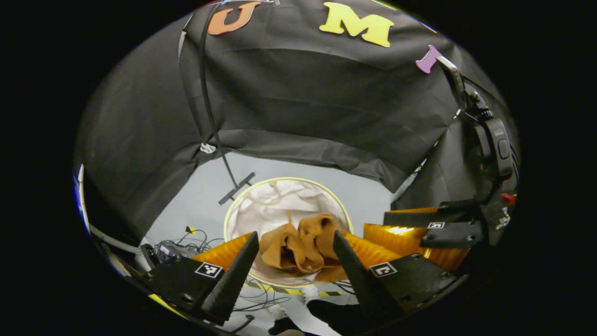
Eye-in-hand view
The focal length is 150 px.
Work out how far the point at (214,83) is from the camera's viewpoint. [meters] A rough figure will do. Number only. 0.57
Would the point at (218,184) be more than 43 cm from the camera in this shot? Yes
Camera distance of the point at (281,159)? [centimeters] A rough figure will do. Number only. 105
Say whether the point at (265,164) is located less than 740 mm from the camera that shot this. No
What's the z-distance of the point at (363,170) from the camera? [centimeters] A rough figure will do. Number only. 104
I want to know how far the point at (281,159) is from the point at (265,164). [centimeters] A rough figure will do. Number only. 12
